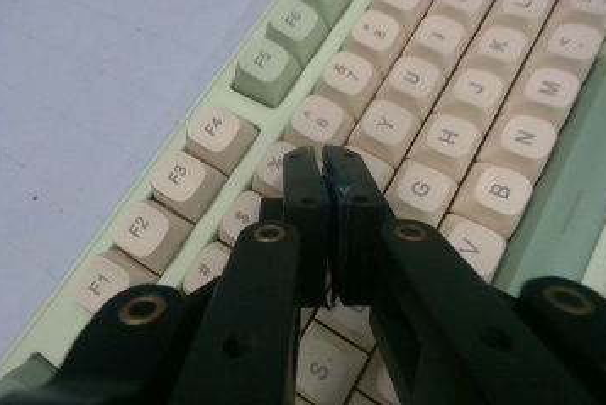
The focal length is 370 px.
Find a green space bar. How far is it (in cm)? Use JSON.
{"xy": [552, 243], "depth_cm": 9.6}
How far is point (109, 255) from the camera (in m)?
0.106
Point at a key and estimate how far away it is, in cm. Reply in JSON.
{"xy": [151, 231], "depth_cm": 10.7}
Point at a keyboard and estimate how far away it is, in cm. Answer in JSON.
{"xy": [488, 95], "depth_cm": 11.2}
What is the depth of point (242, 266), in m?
0.067
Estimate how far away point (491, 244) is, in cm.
9.7
